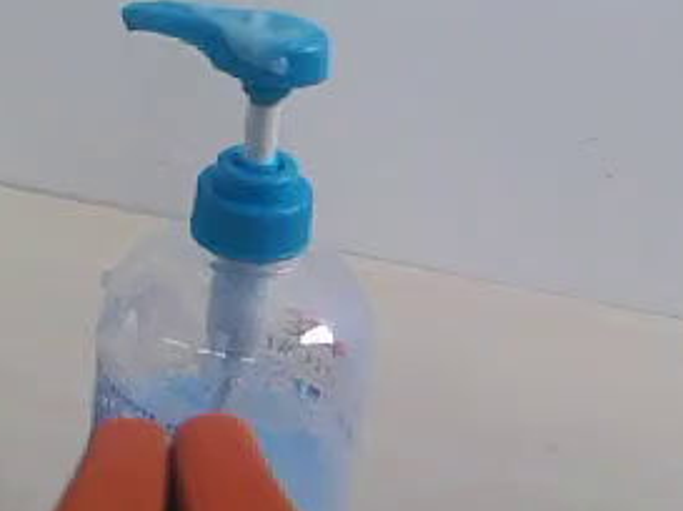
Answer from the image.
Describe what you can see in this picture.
A clear pump bottle with a blue top and some bluish contents stands on a pale surface in front of a light wall, with two orange gripper tips at the bottom of the view.
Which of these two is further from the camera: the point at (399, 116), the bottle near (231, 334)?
point at (399, 116)
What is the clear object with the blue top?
A pump bottle
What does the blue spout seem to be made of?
Plastic
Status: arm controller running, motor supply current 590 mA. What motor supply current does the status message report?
The motor supply current is 590 mA.
